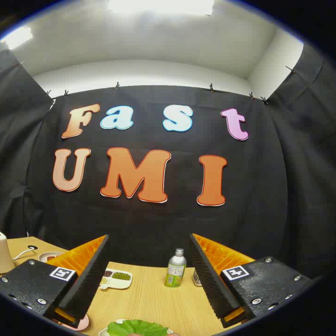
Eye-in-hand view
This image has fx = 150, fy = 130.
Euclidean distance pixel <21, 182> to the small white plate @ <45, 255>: 31.3 inches
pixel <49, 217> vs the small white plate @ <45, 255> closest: the small white plate @ <45, 255>
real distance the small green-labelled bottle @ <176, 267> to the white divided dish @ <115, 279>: 8.8 inches
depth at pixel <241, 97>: 44.0 inches
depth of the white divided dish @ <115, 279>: 14.5 inches
